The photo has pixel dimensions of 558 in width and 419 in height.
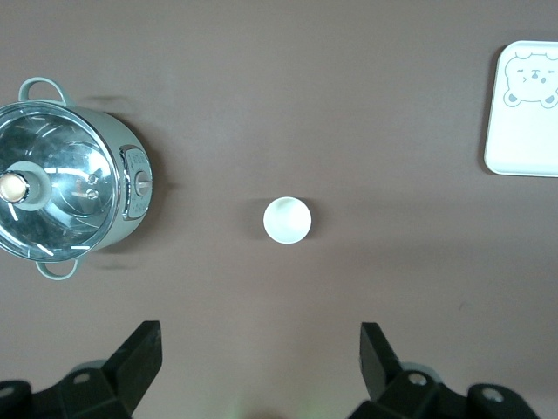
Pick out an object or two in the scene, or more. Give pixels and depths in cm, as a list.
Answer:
- cup (288, 219): 54.6 cm

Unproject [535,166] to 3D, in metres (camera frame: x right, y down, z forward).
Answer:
(0.450, -0.083, 0.593)

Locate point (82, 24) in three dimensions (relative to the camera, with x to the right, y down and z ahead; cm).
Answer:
(-35.3, -33.5, 59.4)

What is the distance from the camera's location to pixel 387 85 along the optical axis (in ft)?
1.924

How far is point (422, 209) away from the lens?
617mm

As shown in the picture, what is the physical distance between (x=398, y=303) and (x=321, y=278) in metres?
0.156

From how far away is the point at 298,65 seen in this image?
58.8cm

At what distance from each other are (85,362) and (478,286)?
0.804 metres

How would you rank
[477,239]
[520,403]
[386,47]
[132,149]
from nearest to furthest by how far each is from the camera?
[520,403] → [132,149] → [386,47] → [477,239]

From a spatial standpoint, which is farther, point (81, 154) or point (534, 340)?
point (534, 340)

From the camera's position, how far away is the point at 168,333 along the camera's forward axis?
2.234 feet

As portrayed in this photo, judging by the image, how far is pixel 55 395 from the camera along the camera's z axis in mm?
102

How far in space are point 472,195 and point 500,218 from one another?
0.224 feet

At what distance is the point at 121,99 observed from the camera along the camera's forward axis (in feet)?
2.005

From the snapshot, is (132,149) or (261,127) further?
(261,127)

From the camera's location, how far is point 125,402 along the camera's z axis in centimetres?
12.4

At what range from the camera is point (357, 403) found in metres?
0.687

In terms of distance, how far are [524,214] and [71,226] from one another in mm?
804
